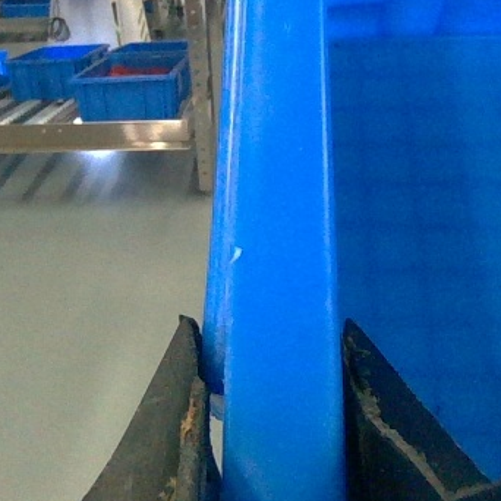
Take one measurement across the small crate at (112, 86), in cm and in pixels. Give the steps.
Actual span ≈ 35.0 cm
Edges: (75, 88), (179, 85)
Span in the image = sqrt((179 - 75)^2 + (88 - 85)^2) = 104 px
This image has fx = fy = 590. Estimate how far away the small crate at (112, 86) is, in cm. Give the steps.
Distance = focal length * actual span / span in the image = 590 * 35.0 / 104 = 198.6 cm
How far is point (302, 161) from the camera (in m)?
0.089
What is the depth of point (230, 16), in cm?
11.1
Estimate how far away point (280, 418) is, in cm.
7.4
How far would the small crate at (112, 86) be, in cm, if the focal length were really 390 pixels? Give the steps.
Distance = focal length * actual span / span in the image = 390 * 35.0 / 104 = 131.2 cm
